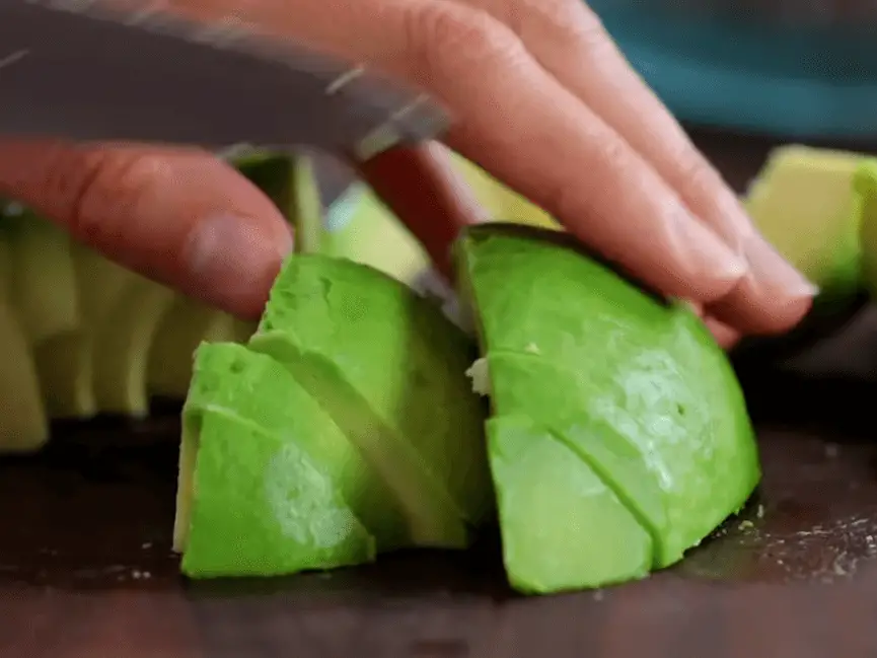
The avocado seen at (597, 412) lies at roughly 297mm from the camera.
